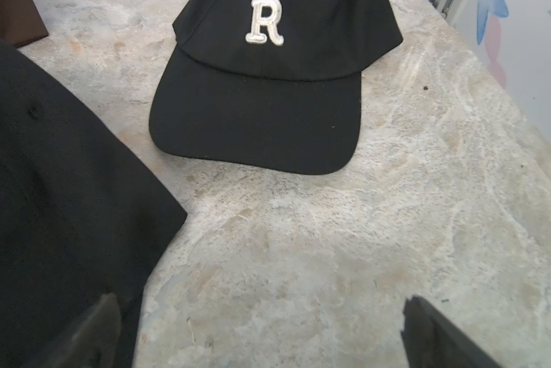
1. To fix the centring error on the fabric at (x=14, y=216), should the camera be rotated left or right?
Left
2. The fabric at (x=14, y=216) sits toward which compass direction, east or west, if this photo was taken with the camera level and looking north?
West
